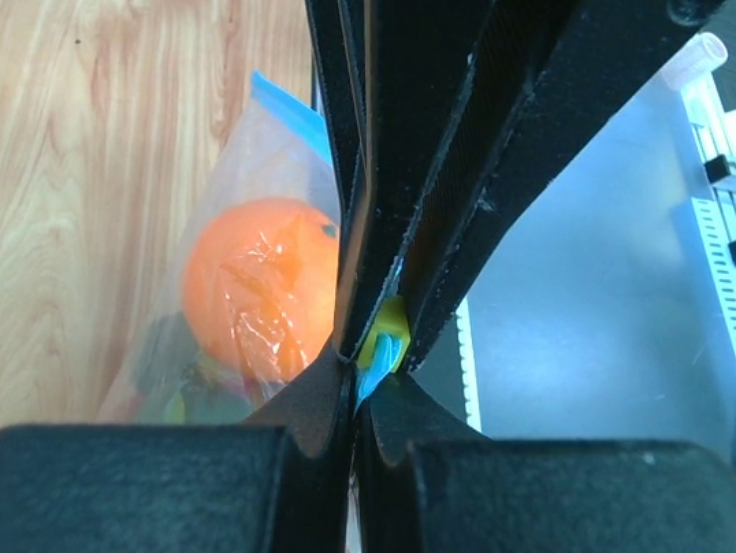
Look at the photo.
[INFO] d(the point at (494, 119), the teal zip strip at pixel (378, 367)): 0.053 m
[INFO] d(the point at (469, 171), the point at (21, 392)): 0.322 m
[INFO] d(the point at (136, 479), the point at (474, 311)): 0.428 m
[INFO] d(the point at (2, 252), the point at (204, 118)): 0.169 m
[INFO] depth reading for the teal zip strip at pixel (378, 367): 0.104 m
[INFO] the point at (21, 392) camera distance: 0.302 m
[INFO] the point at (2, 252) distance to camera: 0.320 m
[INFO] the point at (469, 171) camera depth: 0.075 m
